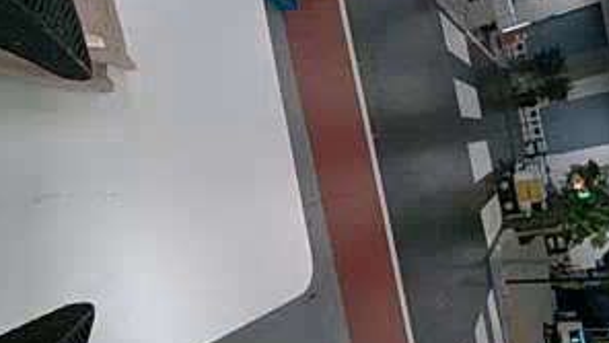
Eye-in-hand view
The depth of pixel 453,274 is 15.2ft.
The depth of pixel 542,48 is 45.4ft.
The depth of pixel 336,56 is 9.6ft.
